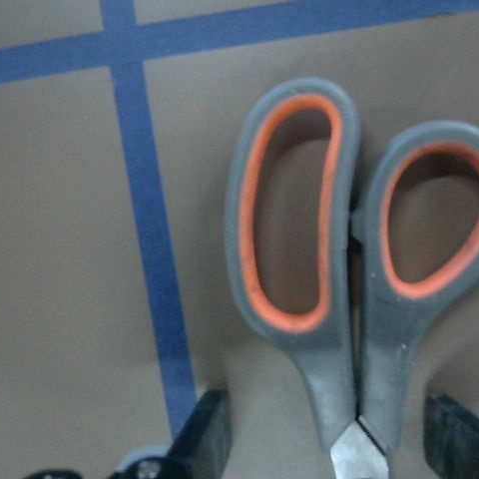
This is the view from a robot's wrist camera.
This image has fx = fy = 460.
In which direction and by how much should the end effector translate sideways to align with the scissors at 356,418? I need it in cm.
Right: 0.7cm
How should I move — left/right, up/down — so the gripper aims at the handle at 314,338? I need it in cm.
Left: 0.5cm and up: 3.4cm
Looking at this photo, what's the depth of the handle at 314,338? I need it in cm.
12.9cm
